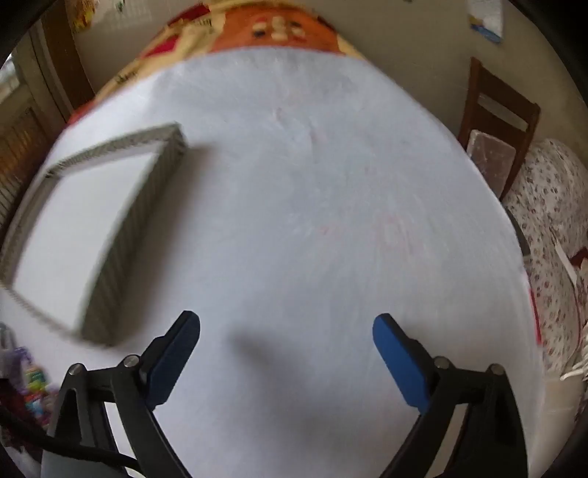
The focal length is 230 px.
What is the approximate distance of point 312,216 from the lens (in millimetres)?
186

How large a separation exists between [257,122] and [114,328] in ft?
0.903

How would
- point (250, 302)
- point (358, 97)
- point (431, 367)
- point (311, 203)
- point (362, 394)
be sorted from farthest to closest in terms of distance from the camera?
point (358, 97)
point (311, 203)
point (250, 302)
point (362, 394)
point (431, 367)

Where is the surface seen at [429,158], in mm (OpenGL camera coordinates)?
(182, 116, -222)

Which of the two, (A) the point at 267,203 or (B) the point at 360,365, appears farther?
(A) the point at 267,203

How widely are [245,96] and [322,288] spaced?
0.272m

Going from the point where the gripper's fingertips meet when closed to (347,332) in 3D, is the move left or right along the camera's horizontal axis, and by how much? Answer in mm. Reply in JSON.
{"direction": "right", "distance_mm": 41}

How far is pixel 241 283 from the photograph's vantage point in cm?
16.0

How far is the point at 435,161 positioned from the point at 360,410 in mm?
277

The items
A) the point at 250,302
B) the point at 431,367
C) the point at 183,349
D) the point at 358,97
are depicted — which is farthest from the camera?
the point at 358,97

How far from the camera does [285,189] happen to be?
201 millimetres

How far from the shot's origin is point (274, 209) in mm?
191

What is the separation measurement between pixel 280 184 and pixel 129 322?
182 millimetres

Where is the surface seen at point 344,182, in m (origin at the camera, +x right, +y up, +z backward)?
(0.058, 0.066, -0.204)

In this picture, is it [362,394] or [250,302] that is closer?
[362,394]

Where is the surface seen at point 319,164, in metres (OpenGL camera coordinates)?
(0.036, 0.088, -0.216)

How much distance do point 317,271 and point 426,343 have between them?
9.9 centimetres

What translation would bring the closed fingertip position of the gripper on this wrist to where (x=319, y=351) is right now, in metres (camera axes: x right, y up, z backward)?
(0.022, -0.028, -0.005)

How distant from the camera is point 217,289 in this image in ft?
0.520

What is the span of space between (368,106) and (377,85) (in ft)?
0.209

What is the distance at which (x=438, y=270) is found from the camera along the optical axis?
0.510 feet

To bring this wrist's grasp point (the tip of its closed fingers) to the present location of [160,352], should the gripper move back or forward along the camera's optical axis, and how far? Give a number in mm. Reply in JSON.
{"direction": "back", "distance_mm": 57}

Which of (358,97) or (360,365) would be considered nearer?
(360,365)

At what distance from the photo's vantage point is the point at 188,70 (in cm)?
25.7

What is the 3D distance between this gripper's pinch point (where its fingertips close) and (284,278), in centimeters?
3.5

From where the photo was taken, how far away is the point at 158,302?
15.5cm

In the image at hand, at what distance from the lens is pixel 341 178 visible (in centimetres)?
20.5
